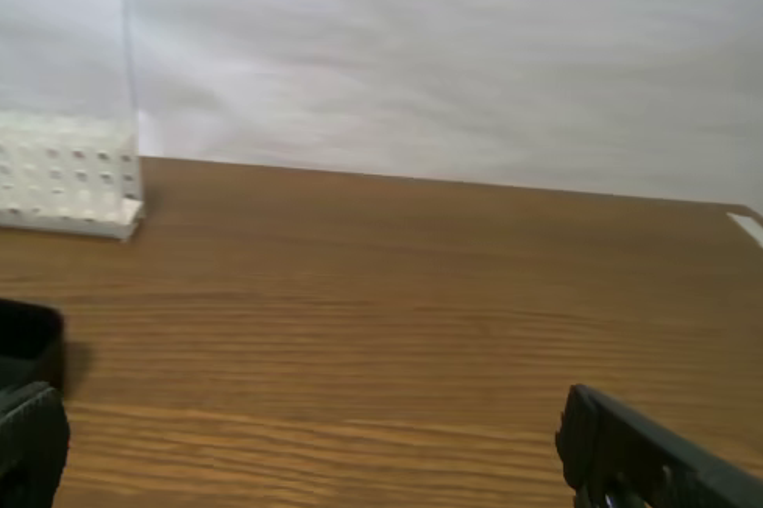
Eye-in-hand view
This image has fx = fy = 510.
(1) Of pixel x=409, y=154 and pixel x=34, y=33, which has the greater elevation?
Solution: It's pixel x=34, y=33.
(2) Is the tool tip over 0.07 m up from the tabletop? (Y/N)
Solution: Y
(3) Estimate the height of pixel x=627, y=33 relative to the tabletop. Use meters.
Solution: It's 0.188 m up.
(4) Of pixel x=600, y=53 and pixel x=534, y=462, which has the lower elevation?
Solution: Pixel x=534, y=462 is lower.
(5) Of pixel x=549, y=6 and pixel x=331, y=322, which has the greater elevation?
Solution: Pixel x=549, y=6 is higher.
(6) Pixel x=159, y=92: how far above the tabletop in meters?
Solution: It's 0.081 m up.
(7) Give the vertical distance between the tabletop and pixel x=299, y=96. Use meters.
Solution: Its height is 0.089 m.
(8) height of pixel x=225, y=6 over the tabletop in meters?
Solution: It's 0.177 m up.
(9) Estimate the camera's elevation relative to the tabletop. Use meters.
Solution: It's 0.249 m up.
